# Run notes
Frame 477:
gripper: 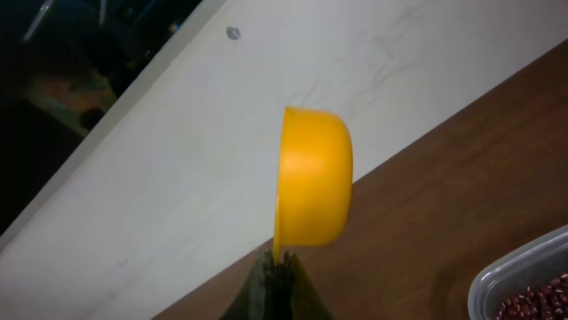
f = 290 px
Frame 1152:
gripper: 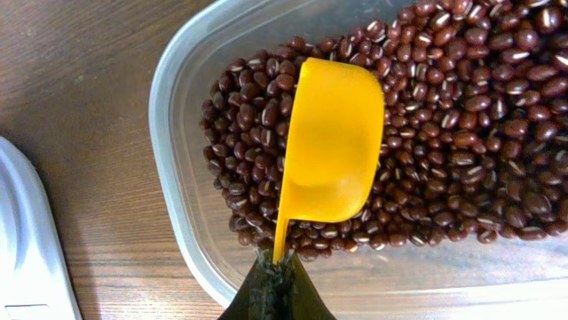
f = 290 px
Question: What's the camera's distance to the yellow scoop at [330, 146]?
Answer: Roughly 0.096 m.

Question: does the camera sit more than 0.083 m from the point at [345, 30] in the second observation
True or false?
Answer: True.

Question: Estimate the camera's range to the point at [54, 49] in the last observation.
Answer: Roughly 0.236 m.

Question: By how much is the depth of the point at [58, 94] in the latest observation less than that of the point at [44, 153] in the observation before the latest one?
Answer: 0.288 m.

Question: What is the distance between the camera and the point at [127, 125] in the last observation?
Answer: Roughly 0.216 m.

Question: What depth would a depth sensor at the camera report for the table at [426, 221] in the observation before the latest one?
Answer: Roughly 0.390 m.

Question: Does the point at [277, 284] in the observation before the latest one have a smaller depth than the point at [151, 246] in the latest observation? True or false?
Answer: True.

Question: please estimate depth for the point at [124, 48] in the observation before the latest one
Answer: Roughly 0.445 m.

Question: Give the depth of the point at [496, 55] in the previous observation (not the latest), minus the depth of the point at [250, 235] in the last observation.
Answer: 0.308 m.

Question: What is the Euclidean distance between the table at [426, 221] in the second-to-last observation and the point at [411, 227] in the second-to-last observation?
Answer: Roughly 0.022 m.

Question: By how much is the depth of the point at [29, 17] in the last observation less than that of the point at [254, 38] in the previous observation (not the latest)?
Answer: 0.172 m.

